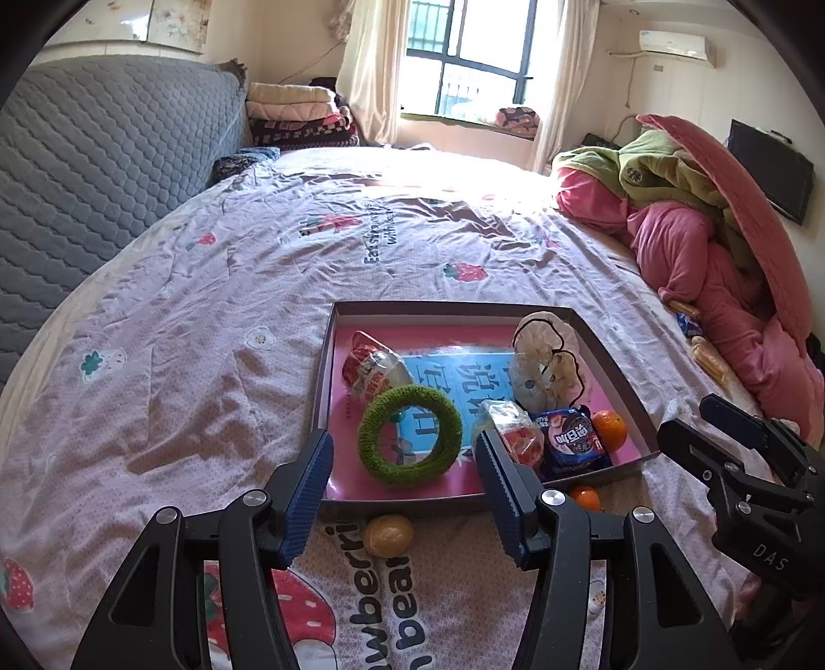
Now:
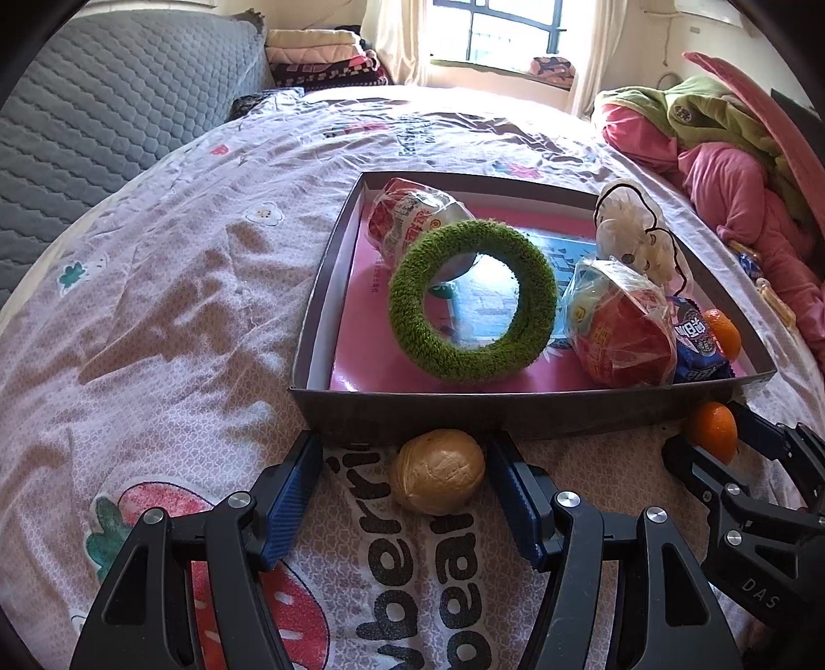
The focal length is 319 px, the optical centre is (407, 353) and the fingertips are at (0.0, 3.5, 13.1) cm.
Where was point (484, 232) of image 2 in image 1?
[415, 396]
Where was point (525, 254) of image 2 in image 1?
[441, 409]
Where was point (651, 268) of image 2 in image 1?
[557, 379]
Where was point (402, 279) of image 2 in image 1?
[365, 431]
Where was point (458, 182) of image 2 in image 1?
[410, 308]
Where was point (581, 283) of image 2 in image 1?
[480, 419]
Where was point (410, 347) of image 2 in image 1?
[371, 470]
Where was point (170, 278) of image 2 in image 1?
[193, 391]
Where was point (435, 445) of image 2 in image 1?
[385, 524]
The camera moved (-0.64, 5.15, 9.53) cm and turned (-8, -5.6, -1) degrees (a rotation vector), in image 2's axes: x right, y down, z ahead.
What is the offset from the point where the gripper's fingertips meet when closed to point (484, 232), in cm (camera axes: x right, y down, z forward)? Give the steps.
Same point in image 1: (415, 396)
Lens distortion: small
Corrected for the turn = (415, 396) rotated by (8, 5.6, 1) degrees = (446, 352)
Shift in y = 352 - 232 = 120 px
Pixels from centre = 352 - 353 = -1 px
Depth = (focal length · move down - pixels from centre · move ahead) / shift = (319 · 5.15 - (-1) · 9.53) / 120 = (1642.85 - (-9.53)) / 120 = 1652.38 / 120 = 13.8 cm
Right of the camera ≈ 3.6 cm
Down from the camera ≈ -5.7 cm
Offset = (right, down, depth) - fingertips = (3.6, -5.7, 13.8) - (0.0, 3.5, 13.1) = (3.6, -9.2, 0.7) cm
If I closed now, would that point be between the fingertips? no
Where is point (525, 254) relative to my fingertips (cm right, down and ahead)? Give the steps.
Same point in image 1: (441, 409)
Lens distortion: too large to triangulate
Depth ≈ 12.8 cm
Right of the camera ≈ 5.1 cm
Down from the camera ≈ -4.4 cm
Offset = (right, down, depth) - fingertips = (5.1, -4.4, 12.8) - (0.0, 3.5, 13.1) = (5.1, -7.9, -0.3) cm
If I closed now, would that point be between the fingertips? no
